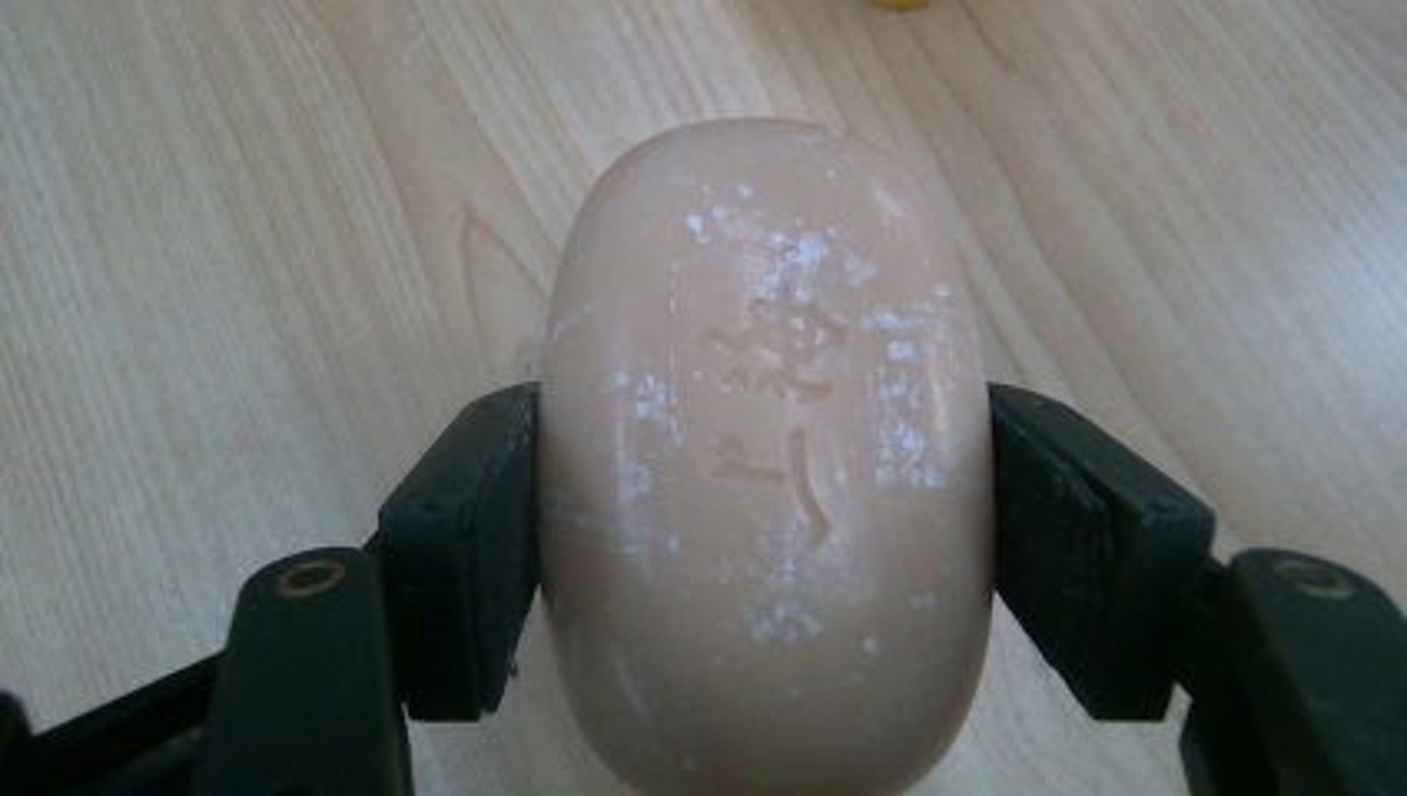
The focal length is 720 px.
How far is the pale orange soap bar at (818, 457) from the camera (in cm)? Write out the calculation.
Actual size ≈ 5.1 cm
Edges: (539, 457), (987, 457)
Size in the image = 987 - 539 = 448 px
Distance = focal length × actual size / size in the image = 720 × 5.1 / 448 = 8.2 cm
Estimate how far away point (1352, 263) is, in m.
0.16
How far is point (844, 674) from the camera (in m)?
0.07
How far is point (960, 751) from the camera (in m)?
0.14
